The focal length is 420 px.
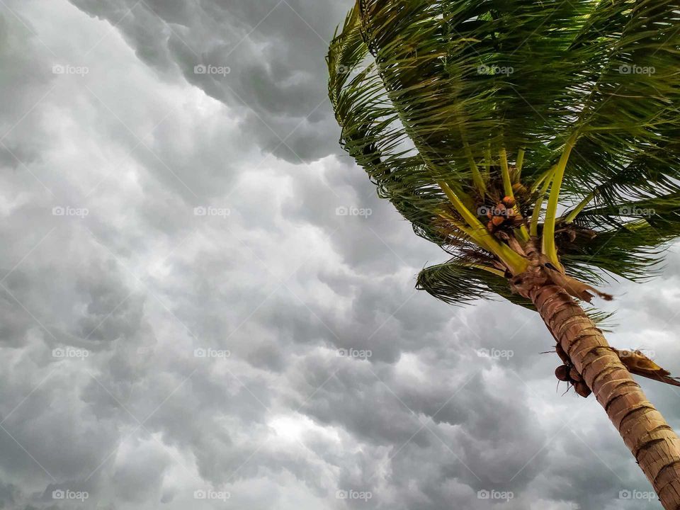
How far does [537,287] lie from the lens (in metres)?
3.97

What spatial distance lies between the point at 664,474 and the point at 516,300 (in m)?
4.08

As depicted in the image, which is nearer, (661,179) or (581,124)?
(581,124)

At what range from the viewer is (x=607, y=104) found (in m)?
3.55

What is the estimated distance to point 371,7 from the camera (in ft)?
12.1

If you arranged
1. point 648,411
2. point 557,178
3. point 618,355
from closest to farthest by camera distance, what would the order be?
point 648,411
point 618,355
point 557,178

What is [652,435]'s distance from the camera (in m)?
2.85

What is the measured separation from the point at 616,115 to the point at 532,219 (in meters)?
1.29

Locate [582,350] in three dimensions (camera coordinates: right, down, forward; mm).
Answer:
(2004, 787, 3438)

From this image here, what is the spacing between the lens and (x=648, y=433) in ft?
9.42

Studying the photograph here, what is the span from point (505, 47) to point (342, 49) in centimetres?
179

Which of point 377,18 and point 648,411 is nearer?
point 648,411

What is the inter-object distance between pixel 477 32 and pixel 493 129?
0.90 meters

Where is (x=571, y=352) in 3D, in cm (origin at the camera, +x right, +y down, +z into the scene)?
(197, 83, 354)

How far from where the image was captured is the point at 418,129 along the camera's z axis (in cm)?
379

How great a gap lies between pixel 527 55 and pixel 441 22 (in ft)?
3.76

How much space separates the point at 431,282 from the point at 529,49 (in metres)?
4.48

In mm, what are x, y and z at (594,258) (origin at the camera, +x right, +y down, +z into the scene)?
(3612, 45, 5902)

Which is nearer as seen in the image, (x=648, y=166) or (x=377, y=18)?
(x=377, y=18)

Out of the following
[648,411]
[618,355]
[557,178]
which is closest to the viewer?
[648,411]

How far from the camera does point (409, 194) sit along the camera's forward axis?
4754 millimetres

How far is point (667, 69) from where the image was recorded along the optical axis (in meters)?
3.11

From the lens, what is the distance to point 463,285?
7.32 metres
